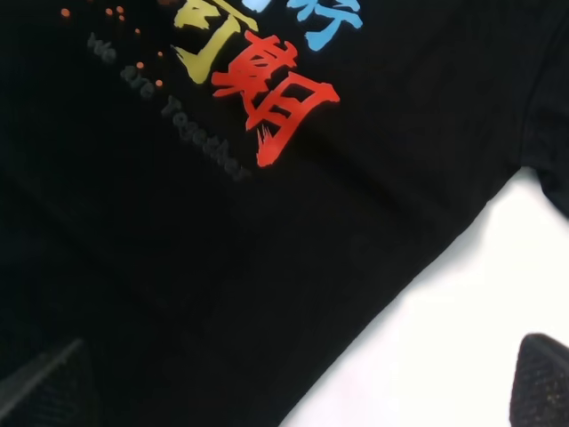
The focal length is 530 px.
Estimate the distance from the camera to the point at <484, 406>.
12.2 inches from the camera.
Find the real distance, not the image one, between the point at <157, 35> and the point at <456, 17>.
Somewhere around 7.1 inches.
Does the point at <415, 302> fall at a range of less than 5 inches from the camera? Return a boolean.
false
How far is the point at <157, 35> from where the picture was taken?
Close to 13.1 inches.
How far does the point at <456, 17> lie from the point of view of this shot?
Its depth is about 12.7 inches.
